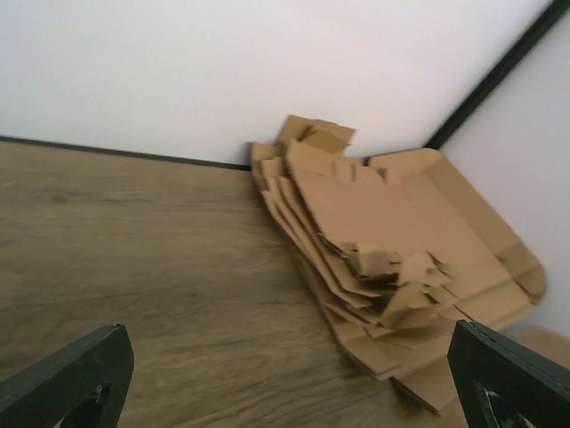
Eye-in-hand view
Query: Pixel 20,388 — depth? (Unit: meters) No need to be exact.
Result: The camera is separated from pixel 20,388 by 0.06 m.
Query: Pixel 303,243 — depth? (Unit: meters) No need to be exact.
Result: The camera is separated from pixel 303,243 by 0.50 m.
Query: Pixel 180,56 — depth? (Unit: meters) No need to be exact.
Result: The camera is separated from pixel 180,56 by 0.47 m.
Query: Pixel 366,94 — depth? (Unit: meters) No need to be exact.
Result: The camera is separated from pixel 366,94 by 0.66 m.
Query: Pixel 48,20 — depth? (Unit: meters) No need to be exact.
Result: The camera is separated from pixel 48,20 by 0.38 m.
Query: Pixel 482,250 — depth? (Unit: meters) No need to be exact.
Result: The camera is separated from pixel 482,250 by 0.74 m.
